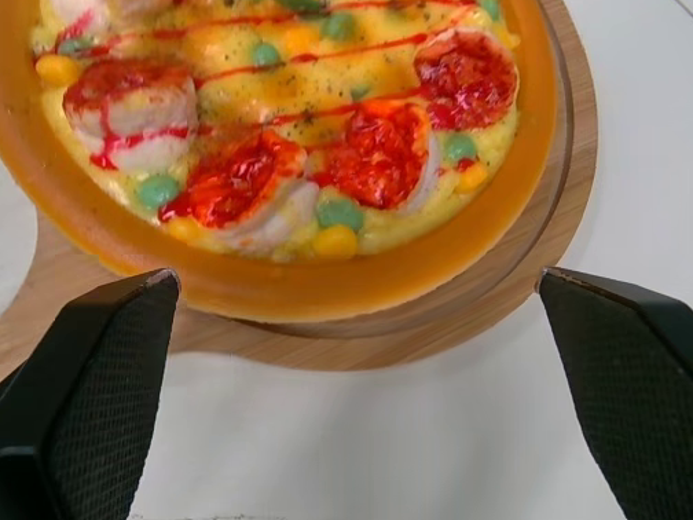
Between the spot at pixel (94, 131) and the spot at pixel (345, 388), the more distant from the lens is the spot at pixel (345, 388).
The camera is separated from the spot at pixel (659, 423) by 7.2 centimetres.
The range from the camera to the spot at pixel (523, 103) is 16.7 centimetres.
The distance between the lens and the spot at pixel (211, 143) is 13.4 centimetres.
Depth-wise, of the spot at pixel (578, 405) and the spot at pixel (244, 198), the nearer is the spot at pixel (578, 405).
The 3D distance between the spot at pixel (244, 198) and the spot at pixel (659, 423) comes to 9.2 centimetres.
